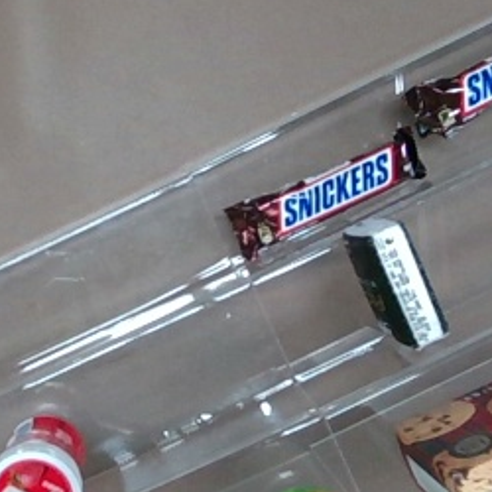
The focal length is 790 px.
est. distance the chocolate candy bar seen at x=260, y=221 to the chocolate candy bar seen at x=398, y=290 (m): 0.101
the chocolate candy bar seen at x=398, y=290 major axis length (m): 0.079
